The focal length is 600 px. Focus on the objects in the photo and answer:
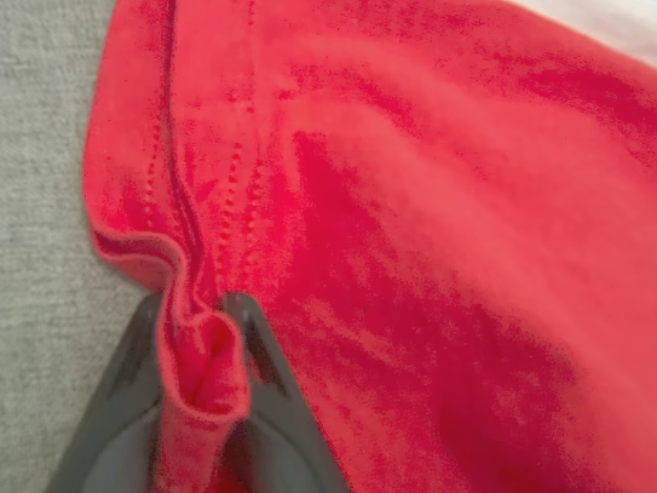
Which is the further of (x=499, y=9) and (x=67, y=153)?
(x=499, y=9)

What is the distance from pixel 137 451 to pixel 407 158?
0.078m

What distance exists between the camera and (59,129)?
9.8 centimetres

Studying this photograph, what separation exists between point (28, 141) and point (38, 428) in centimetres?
4.9

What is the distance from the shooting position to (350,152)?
4.55 inches

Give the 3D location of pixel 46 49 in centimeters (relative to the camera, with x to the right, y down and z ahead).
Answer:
(-5.2, -3.8, 10.4)

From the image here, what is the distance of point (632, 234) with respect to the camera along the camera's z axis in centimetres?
14.8

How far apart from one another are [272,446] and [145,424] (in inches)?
0.63

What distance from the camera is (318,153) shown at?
0.115 meters

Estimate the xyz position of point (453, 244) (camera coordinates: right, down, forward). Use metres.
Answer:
(0.021, 0.000, 0.110)

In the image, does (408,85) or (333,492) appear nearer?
(333,492)

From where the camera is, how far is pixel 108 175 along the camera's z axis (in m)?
0.098

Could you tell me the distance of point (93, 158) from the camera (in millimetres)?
99

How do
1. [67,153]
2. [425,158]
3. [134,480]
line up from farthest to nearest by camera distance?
[425,158]
[67,153]
[134,480]

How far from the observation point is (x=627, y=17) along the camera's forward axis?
189 millimetres

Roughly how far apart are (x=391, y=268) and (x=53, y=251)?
57 millimetres

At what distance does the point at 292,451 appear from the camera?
0.237 feet

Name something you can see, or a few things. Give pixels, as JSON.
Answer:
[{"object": "red hem", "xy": [199, 371]}]
